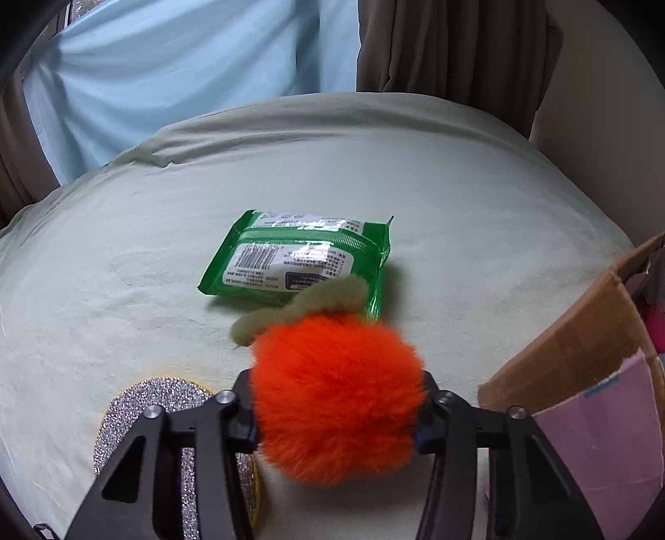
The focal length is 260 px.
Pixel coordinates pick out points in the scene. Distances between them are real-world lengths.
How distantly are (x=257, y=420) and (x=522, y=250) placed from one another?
0.222 meters

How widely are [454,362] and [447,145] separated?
12.53 inches

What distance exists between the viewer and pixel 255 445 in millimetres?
64

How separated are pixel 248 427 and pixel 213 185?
0.251 m

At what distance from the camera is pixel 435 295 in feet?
0.482

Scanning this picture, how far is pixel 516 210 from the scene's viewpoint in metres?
0.212

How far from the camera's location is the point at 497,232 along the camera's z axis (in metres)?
0.187

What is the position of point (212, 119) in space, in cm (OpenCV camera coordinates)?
(-20.5, -27.4, 33.0)

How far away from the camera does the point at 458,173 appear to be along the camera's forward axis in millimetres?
252

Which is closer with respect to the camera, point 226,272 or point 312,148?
point 226,272

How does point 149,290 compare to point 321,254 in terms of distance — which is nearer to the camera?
point 321,254

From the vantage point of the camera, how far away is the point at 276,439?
0.222 feet

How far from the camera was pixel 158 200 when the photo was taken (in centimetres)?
23.2

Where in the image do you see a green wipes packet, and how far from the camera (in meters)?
(299, 258), 0.128 meters

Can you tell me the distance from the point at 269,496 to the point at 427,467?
7.2 centimetres

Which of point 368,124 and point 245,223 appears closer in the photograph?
point 245,223

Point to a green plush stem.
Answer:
(299,307)

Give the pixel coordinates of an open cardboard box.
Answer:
(582,341)

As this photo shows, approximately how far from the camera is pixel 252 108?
33.7 cm

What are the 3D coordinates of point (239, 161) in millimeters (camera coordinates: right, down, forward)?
(-115, -146, 271)

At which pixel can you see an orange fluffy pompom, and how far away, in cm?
(337, 393), 7.1 cm
